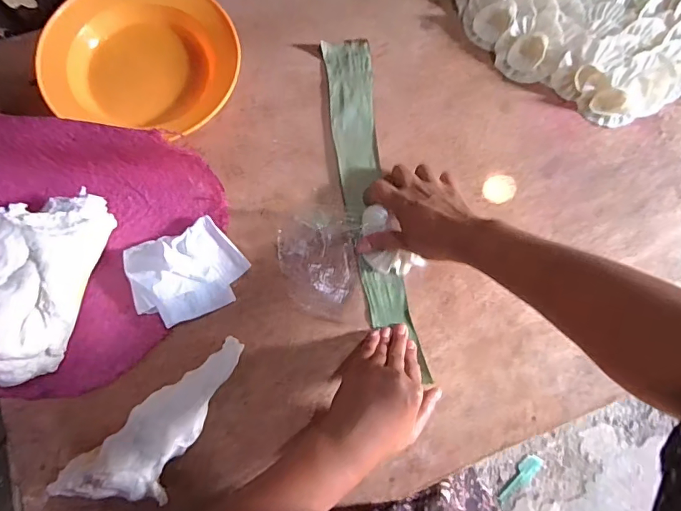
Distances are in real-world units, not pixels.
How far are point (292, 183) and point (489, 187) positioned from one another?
0.231 m

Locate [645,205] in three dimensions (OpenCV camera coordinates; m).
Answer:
(0.357, -0.058, 0.562)

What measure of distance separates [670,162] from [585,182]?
0.342 ft

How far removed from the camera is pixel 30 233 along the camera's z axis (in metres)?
0.411

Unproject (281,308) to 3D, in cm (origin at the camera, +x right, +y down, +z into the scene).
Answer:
(-6.4, 5.7, 49.9)

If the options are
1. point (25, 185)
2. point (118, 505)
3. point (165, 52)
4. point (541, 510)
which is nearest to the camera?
point (118, 505)

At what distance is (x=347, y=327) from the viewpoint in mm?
501

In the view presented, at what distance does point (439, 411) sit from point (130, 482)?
0.309 m

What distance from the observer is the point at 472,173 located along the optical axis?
558 millimetres

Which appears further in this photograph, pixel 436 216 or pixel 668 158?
pixel 668 158

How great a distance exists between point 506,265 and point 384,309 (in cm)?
14.3

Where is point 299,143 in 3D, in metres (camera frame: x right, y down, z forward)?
(-0.050, -0.133, 0.553)

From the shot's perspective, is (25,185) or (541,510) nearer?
(25,185)

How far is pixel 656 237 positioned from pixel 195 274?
1.721 ft

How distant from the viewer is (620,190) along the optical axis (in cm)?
56.6

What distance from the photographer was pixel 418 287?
1.707 ft

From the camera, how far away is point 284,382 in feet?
1.592

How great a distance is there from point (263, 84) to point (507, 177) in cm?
31.4

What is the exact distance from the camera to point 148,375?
0.473 m

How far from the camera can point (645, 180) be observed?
1.866 feet

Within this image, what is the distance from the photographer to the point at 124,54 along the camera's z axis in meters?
0.553

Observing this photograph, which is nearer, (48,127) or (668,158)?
(48,127)

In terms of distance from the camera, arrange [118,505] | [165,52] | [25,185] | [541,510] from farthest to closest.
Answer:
[541,510] → [165,52] → [25,185] → [118,505]
